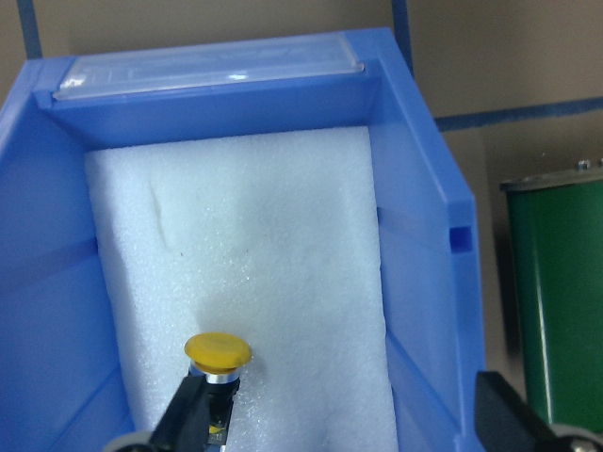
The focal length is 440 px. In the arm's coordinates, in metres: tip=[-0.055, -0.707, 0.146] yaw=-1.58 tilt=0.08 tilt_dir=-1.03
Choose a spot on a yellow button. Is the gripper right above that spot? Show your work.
Yellow button: at (217, 352)
Where the gripper would land: (313, 305)
Offset right in the image ≈ -0.056 m
Offset up in the image ≈ -0.018 m
Image right, in the arm's axes = (cos(yaw), sin(yaw)) = (cos(-1.58), sin(-1.58)) = (-0.009, -1.000)
Image up, in the arm's axes = (-sin(yaw), cos(yaw)) = (1.000, -0.009)
Move = offset right * image right + offset up * image up = -0.056 * (-0.009, -1.000) + (-0.018) * (1.000, -0.009) = (-0.017, 0.056) m
Target = tip + move = (-0.055, -0.707) + (-0.017, 0.056) = (-0.072, -0.651) m
Length of the move = sqrt((-0.017)^2 + 0.056^2) = 0.059 m
Lined up (within 0.02 m)? 0.059 >= 0.02, so no
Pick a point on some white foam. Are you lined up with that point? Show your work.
White foam: at (241, 235)
Where the gripper would land: (313, 305)
Offset right in the image ≈ -0.043 m
Offset up in the image ≈ 0.046 m
Image right, in the arm's axes = (cos(yaw), sin(yaw)) = (cos(-1.58), sin(-1.58)) = (-0.009, -1.000)
Image up, in the arm's axes = (-sin(yaw), cos(yaw)) = (1.000, -0.009)
Move = offset right * image right + offset up * image up = -0.043 * (-0.009, -1.000) + 0.046 * (1.000, -0.009) = (0.046, 0.043) m
Target = tip + move = (-0.055, -0.707) + (0.046, 0.043) = (-0.009, -0.664) m
Length of the move = sqrt(0.046^2 + 0.043^2) = 0.063 m
Lined up (within 0.02 m)? 0.063 >= 0.02, so no
